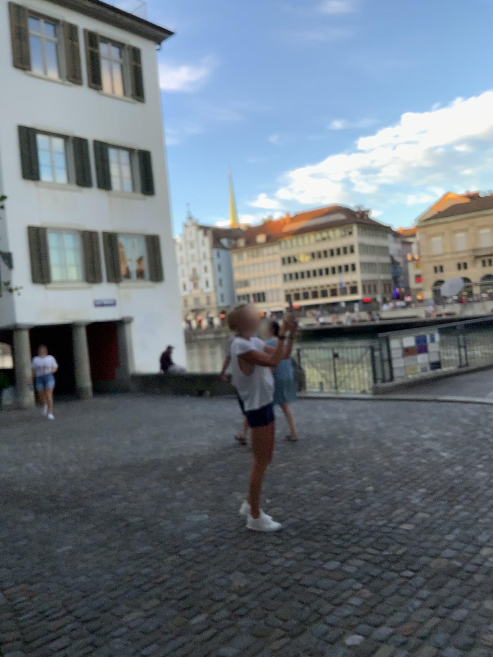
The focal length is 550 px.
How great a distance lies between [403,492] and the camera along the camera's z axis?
14.8ft

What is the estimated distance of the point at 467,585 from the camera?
9.71 ft

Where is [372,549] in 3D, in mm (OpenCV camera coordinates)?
(798, 1433, 3484)

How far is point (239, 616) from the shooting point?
284 centimetres

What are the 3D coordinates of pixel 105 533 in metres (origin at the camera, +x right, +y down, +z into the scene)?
(-1.06, 1.61, 4.21)

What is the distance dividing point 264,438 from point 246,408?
9.9 inches

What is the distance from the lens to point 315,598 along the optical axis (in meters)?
2.94

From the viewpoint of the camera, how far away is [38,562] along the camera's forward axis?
3840mm

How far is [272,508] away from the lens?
4.31 meters

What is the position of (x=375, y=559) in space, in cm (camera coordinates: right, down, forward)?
(78, 144, 334)

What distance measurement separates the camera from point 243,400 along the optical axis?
397 cm

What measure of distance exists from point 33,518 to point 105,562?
1.41 meters

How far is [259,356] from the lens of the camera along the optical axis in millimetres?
3840

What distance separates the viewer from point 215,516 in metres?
4.30
